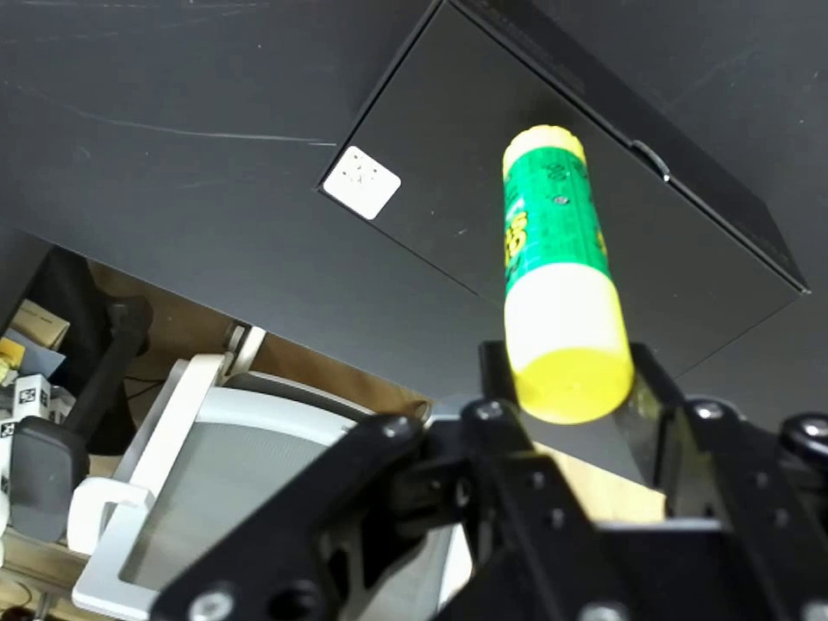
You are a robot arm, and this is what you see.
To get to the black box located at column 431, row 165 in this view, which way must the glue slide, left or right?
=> left
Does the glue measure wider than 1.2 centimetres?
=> yep
